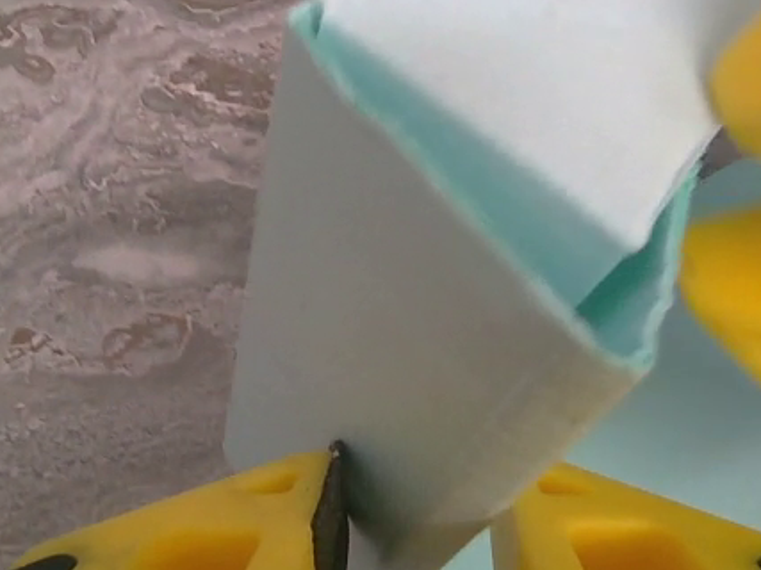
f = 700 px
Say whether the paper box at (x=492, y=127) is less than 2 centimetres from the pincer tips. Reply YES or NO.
NO
